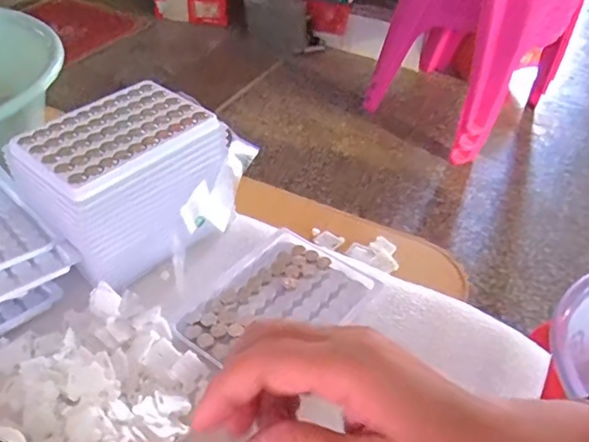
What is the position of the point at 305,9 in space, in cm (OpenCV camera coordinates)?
(4.4, -90.4, 234.5)

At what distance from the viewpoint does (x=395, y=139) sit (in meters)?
1.877

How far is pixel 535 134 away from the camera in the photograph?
191.8cm

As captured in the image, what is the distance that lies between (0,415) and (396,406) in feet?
0.794

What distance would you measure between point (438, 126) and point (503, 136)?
10.37 inches

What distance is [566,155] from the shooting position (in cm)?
189.0

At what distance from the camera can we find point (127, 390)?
332mm

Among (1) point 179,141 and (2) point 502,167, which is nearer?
(1) point 179,141

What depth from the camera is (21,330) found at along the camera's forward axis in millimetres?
364

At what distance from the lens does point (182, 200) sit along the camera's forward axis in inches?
15.25

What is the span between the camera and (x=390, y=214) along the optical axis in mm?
1690

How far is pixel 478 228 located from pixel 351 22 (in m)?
1.237

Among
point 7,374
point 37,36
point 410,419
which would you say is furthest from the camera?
point 37,36

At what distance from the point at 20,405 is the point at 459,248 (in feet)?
4.406

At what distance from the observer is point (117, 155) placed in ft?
1.172

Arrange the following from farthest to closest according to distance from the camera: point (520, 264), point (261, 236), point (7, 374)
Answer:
point (520, 264) > point (261, 236) > point (7, 374)

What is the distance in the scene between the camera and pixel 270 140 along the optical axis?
7.603ft

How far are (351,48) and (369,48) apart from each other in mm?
85

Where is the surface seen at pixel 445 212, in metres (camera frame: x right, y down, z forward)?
(0.443, -0.024, 1.636)

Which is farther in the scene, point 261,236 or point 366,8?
point 366,8

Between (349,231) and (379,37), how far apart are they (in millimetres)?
2110

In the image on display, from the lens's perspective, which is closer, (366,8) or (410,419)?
(410,419)

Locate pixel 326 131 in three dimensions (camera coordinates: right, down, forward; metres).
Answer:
(0.109, -0.310, 1.900)
